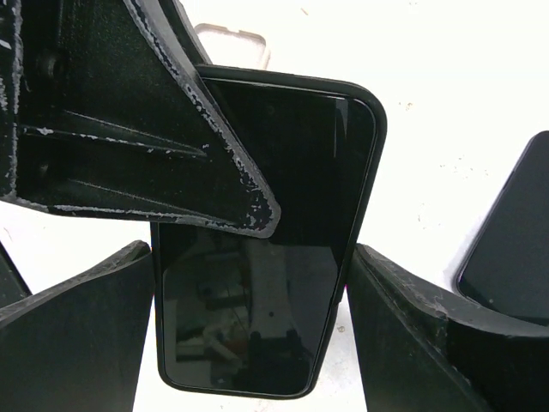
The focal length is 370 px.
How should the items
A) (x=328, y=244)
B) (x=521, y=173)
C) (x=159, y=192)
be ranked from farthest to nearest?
(x=521, y=173) → (x=328, y=244) → (x=159, y=192)

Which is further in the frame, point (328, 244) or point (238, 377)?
point (238, 377)

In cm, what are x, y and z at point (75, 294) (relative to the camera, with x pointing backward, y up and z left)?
(-8.4, -2.1, 4.6)

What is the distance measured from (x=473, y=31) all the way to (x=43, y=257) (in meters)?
0.42

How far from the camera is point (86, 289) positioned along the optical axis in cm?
8.8

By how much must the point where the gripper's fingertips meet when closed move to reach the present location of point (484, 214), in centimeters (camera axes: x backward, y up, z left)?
(-14.5, 1.2, -17.2)

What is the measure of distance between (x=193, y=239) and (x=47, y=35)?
75 mm

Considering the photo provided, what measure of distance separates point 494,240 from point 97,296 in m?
0.28

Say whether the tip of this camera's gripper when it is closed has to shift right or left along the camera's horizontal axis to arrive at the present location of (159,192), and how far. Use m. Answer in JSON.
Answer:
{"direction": "left", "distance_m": 0.026}

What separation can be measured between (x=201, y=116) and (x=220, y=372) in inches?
4.37

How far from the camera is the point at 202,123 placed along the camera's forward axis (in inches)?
4.14

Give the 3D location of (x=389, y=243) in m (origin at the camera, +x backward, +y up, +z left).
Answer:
(-0.297, -0.029, -0.090)

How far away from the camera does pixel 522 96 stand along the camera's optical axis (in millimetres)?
305

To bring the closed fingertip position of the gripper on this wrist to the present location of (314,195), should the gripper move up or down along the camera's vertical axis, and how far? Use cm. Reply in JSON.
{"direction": "up", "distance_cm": 2.2}

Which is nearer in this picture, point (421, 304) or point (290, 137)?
point (421, 304)

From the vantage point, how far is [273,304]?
14.6 cm

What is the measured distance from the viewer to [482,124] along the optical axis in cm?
30.4

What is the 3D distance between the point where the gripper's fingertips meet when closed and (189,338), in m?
0.04

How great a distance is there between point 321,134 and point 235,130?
1.06 inches

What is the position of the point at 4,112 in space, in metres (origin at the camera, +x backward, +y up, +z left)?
(-0.084, 0.022, 0.064)

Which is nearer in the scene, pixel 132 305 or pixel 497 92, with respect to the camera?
pixel 132 305

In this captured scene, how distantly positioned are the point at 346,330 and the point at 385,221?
230mm

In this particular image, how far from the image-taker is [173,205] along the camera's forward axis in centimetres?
11.7

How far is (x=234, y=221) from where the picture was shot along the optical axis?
4.84 inches

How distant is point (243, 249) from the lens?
135 millimetres

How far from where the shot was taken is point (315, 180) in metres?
0.12

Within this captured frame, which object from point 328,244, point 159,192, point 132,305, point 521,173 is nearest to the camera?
point 132,305
